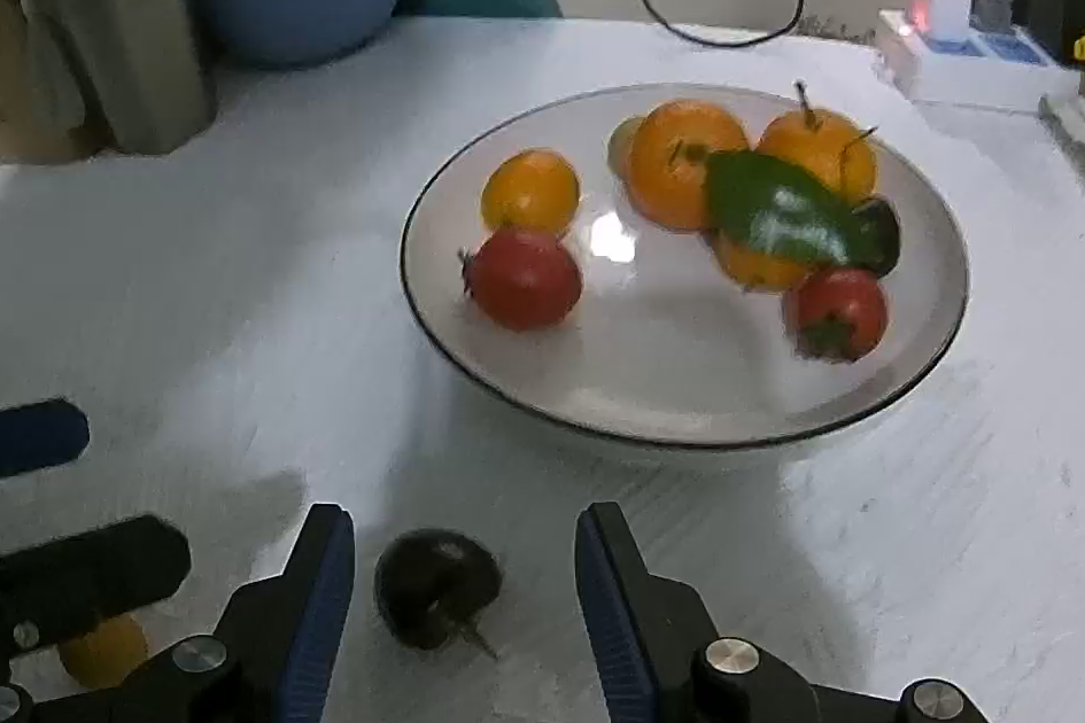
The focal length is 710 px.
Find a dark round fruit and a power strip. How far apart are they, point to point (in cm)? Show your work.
Dark round fruit: at (436, 583), depth ~ 14.1 cm
Power strip: at (971, 56), depth ~ 25.5 cm
Difference in the image plane ~ 31.0 cm
Depth difference = 25.5 - 14.1 = 11.4 cm
Total distance = sqrt(difference in the image plane**2 + depth difference**2) = sqrt(31.0**2 + 11.4**2) = 33.0 cm
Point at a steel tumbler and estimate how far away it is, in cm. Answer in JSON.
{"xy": [124, 29], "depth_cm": 29.9}
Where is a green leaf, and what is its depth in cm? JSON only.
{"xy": [779, 212], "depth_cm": 17.6}
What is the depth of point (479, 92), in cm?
34.5
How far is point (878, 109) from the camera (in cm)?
27.8
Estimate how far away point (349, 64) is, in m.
0.405
